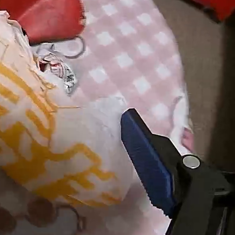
A string stretched from the pink checked cloth at x=118, y=26 to pixel x=49, y=47 would measure 64 mm.
A string stretched from pixel x=226, y=6 to pixel x=184, y=17 would measure 271 mm.
A string stretched from pixel x=77, y=47 to pixel x=82, y=157 would measure 102 mm.
